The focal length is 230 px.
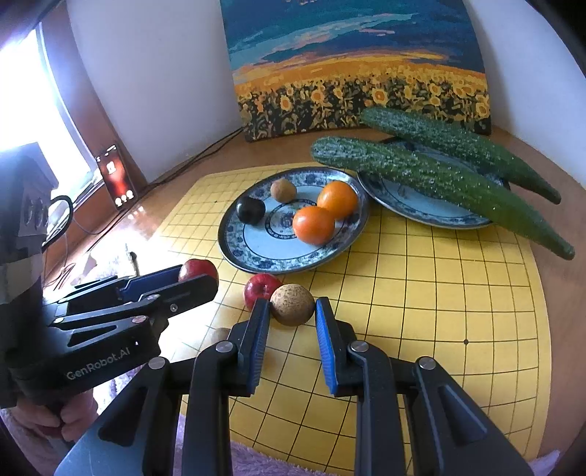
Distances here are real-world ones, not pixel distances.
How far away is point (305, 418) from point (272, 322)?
7.3 cm

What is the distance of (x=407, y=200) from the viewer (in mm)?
190

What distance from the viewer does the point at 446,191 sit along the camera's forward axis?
142 mm

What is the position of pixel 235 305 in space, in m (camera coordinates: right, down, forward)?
(-0.047, 0.048, 0.174)

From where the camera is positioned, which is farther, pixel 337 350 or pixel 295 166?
pixel 295 166

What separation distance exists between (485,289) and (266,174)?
28.7 cm

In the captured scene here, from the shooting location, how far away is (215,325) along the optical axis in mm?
165

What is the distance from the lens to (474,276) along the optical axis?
129mm

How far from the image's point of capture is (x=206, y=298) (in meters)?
0.137

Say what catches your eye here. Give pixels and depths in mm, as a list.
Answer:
- brown round fruit (292, 304): 114 mm
- dark plum (251, 209): 213 mm
- small brown fruit (283, 190): 222 mm
- phone (116, 176): 400 mm
- plate (256, 253): 200 mm

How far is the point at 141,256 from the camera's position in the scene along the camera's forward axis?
0.266m

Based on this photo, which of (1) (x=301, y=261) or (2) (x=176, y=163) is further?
(2) (x=176, y=163)

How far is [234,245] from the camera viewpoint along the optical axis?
0.209 meters

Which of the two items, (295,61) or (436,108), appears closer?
(436,108)

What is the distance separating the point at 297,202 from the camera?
23.2 centimetres

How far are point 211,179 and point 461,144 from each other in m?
0.358

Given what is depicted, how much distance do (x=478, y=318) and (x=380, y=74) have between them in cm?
37.7

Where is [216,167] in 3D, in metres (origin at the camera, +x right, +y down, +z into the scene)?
(-0.146, -0.148, 0.390)
